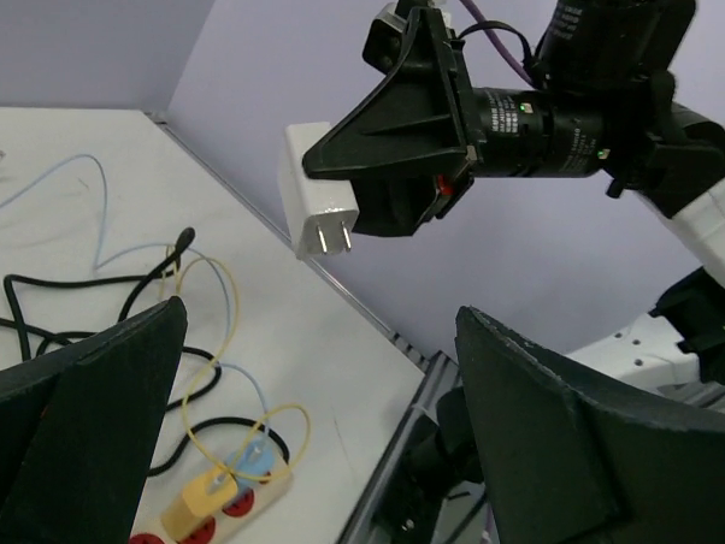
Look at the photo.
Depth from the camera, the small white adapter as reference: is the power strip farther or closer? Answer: farther
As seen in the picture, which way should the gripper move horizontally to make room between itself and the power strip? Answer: right
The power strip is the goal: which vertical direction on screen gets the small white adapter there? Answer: down
